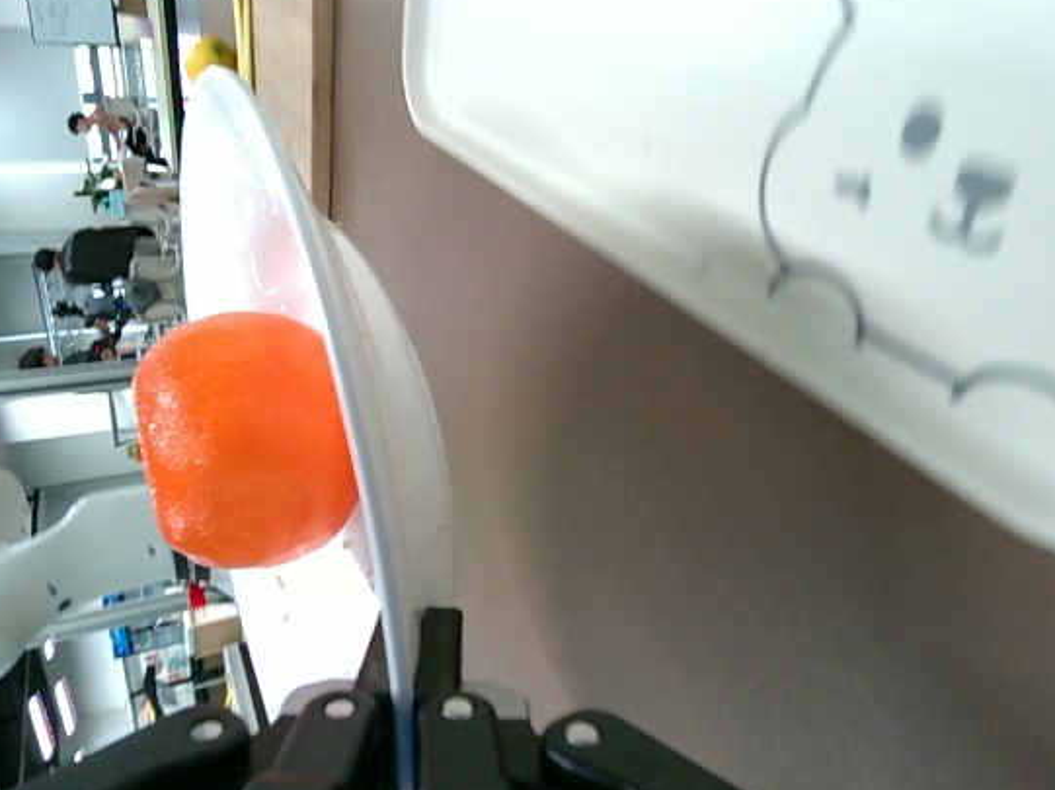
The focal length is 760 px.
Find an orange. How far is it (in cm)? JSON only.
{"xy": [248, 473], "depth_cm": 17.4}
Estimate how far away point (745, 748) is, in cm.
23.6
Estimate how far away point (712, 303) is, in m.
0.223
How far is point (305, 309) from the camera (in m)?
0.225
